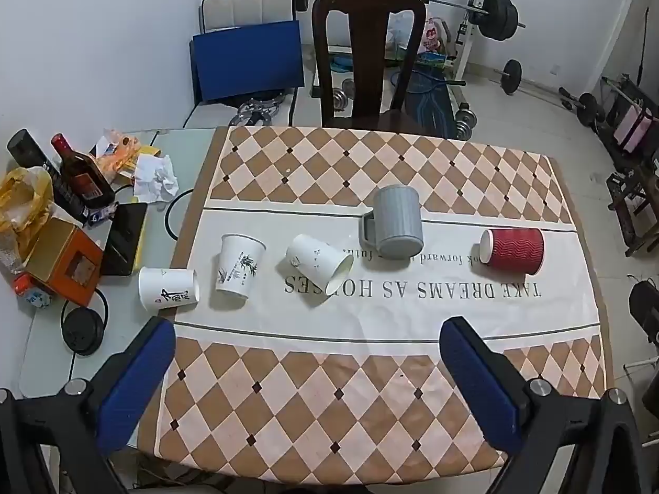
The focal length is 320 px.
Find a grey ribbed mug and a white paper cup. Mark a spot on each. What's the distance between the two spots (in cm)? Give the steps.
Grey ribbed mug: at (393, 222), depth ≈ 48.4 cm
White paper cup: at (319, 264), depth ≈ 46.3 cm
Gap across the image ≈ 13.1 cm
Depth gap = 48.4 − 46.3 = 2.1 cm
Distance = √(gap across the image² + depth gap²) = √(13.1² + 2.1²) = 13.3 cm
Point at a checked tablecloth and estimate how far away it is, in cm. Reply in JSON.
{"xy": [303, 404], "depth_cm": 41.0}
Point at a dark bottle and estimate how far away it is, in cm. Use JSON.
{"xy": [81, 173], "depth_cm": 51.3}
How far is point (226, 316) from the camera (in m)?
0.482
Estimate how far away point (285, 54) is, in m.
1.168
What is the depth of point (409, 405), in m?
0.401
